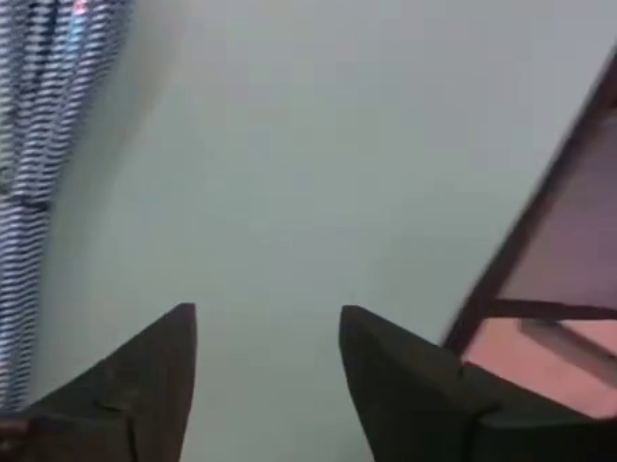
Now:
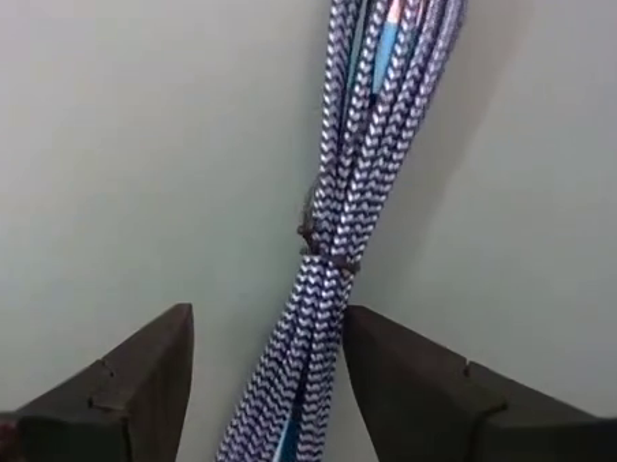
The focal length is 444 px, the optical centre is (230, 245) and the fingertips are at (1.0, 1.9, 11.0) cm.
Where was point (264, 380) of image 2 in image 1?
out of view
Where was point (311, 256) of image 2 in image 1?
[3, 198]
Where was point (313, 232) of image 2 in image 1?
out of view
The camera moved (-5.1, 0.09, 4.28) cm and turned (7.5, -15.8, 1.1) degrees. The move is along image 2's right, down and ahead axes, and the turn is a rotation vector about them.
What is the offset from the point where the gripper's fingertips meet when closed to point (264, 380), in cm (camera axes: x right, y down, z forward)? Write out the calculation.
Match in image 1: out of view, so can't triangulate
Estimated depth ≈ 12.2 cm
Right of the camera = (x - centre x) × depth / focal length = (264 - 230) × 12.2 / 444 = 0.9 cm
Down from the camera = (y - centre y) × depth / focal length = (380 - 245) × 12.2 / 444 = 3.7 cm
From the fingertips = (right, down, depth) - fingertips = (0.9, 3.7, 12.2) - (1.0, 1.9, 11.0) = (-0.1, 1.8, 1.2) cm
Between the fingers? no
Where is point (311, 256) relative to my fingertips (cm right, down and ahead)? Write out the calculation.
Match in image 1: (3, 198)
Lens distortion: small
Corrected for the turn = (3, 198) rotated by (-7.5, 15.8, -1.1) degrees = (142, 261)
Parallax in x = 142 - 311 = -169 px
Pixels from centre = 142 - 230 = -88 px
Depth = (focal length × move right - pixels from centre × move ahead) / parallax = (444 × (-5.1) - (-88) × 4.28) / (-169) = (-2264.4 - (-376.64)) / (-169) = -1887.76 / (-169) = 11.2 cm
Right of the camera = (x - centre x) × depth / focal length = (311 - 230) × 11.2 / 444 = 2.0 cm
Down from the camera = (y - centre y) × depth / focal length = (256 - 245) × 11.2 / 444 = 0.3 cm
From the fingertips = (right, down, depth) - fingertips = (2.0, 0.3, 11.2) - (1.0, 1.9, 11.0) = (1.0, -1.6, 0.2) cm
Between the fingers? maybe
